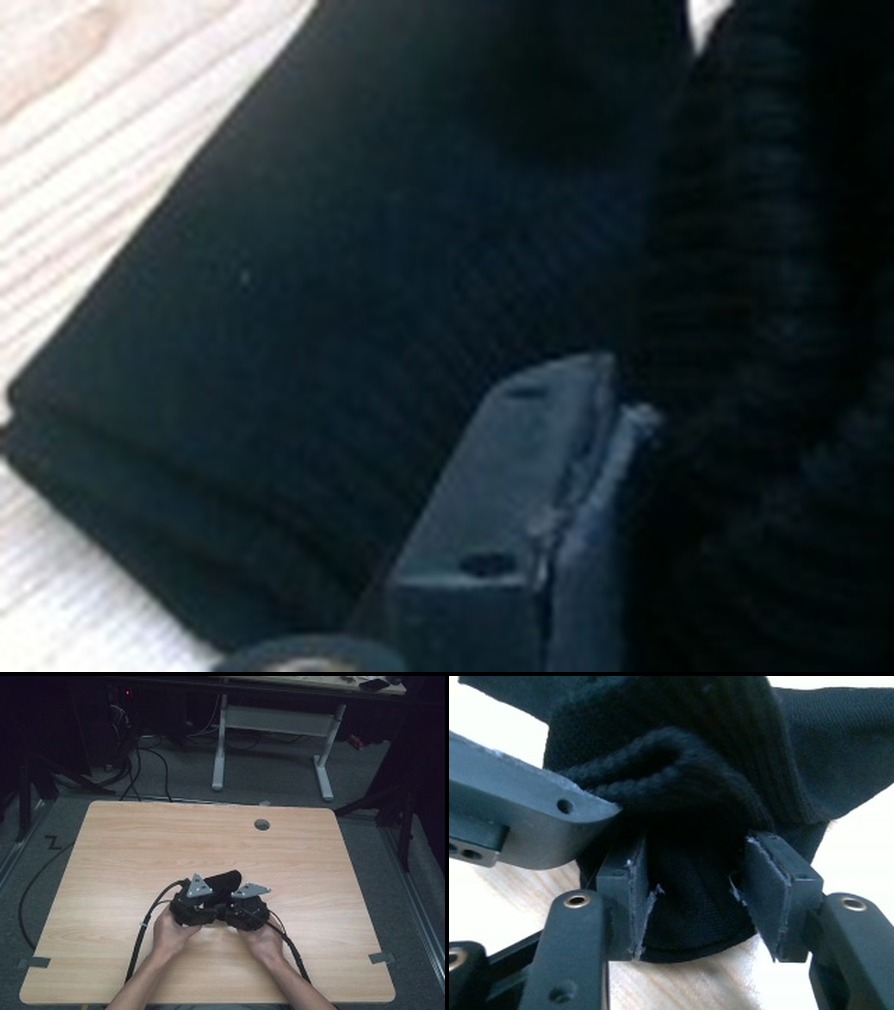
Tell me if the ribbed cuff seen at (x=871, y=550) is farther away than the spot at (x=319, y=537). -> no
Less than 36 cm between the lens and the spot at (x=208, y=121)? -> yes
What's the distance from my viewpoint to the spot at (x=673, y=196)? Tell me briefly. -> The distance between the lens and the spot at (x=673, y=196) is 11.0 cm.
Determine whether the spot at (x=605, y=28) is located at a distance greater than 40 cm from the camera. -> no
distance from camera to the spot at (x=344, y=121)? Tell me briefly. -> Along the camera's viewing axis, the spot at (x=344, y=121) is 15.8 cm out.
